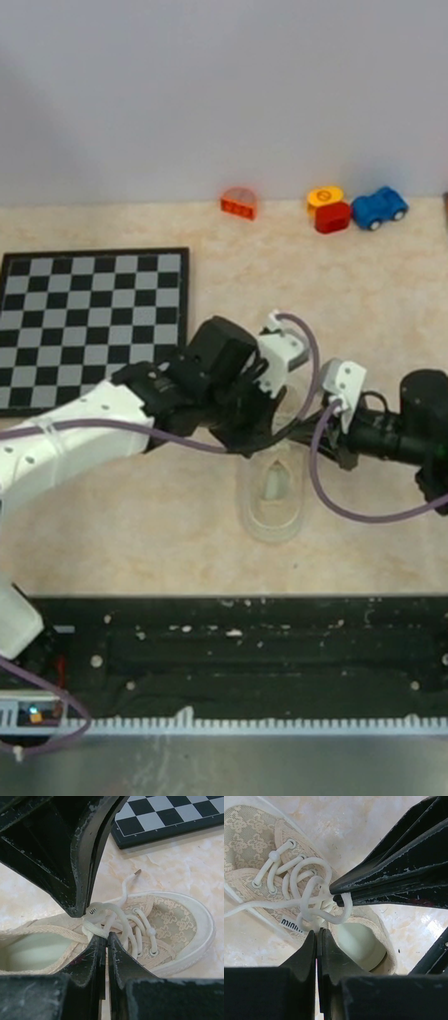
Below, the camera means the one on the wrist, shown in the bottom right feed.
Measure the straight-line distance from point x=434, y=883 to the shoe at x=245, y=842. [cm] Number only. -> 15.9
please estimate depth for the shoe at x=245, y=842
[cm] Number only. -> 17.7
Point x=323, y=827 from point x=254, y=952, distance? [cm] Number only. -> 16.6
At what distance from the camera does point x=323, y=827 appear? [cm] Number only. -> 22.9
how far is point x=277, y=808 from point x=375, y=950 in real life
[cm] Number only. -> 17.2
